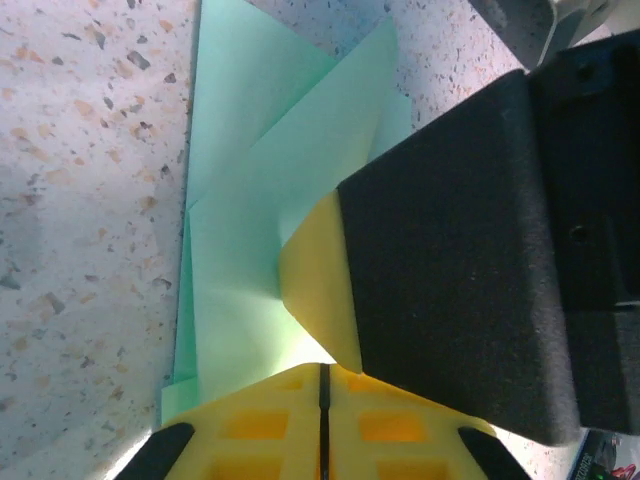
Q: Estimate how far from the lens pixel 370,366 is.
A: 2.9 inches
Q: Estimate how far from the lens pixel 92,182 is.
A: 3.3 inches
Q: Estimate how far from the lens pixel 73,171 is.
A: 3.2 inches
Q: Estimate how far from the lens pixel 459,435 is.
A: 2.4 inches
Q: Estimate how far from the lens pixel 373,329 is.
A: 2.8 inches
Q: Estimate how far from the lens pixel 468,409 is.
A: 2.4 inches
